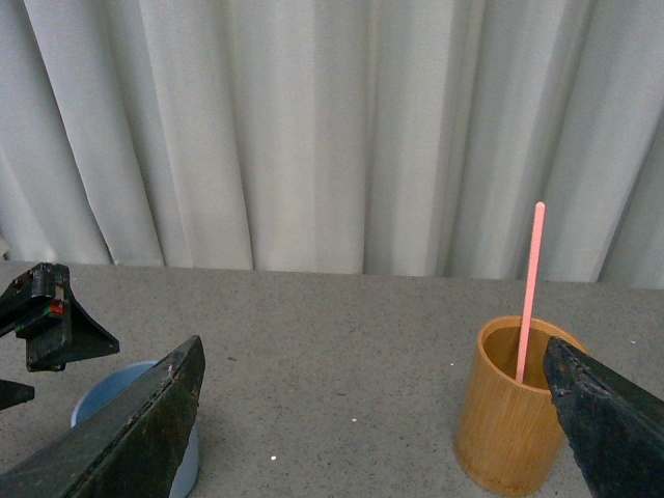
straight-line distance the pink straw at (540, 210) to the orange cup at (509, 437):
7.0 inches
